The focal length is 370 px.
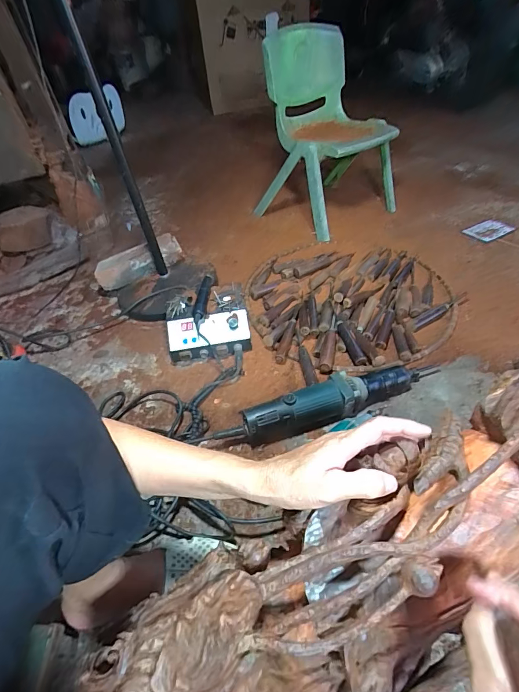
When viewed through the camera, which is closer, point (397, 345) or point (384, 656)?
point (384, 656)

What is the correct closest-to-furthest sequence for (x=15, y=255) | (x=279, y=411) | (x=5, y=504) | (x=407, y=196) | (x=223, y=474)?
(x=5, y=504) < (x=223, y=474) < (x=279, y=411) < (x=15, y=255) < (x=407, y=196)

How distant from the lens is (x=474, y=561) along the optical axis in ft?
0.995

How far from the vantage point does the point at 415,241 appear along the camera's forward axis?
1128 millimetres

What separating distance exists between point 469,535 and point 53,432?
325 millimetres

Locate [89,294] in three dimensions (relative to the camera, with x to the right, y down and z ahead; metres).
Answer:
(-0.506, -0.154, 1.100)

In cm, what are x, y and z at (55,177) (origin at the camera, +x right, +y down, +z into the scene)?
(-63.8, -52.7, 115.8)

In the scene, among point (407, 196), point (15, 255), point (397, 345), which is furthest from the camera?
point (407, 196)

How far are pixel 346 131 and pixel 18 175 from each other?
105.0cm

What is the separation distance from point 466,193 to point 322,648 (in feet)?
4.764

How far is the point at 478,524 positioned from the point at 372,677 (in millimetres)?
142

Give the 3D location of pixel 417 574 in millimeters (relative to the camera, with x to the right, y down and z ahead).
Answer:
(116, 167, 269)

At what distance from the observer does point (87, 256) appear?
1.223 metres

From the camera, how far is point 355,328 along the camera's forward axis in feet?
2.729

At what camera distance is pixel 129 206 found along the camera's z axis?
153.0 cm

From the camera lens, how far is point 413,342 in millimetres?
788

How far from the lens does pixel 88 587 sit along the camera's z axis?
0.436 m

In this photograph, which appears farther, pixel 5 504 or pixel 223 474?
pixel 223 474

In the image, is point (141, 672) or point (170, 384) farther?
point (170, 384)

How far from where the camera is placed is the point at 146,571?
0.498 m

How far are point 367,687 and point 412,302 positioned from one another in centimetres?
75.5

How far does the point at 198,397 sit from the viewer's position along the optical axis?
76.7 centimetres

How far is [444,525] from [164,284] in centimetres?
86.5
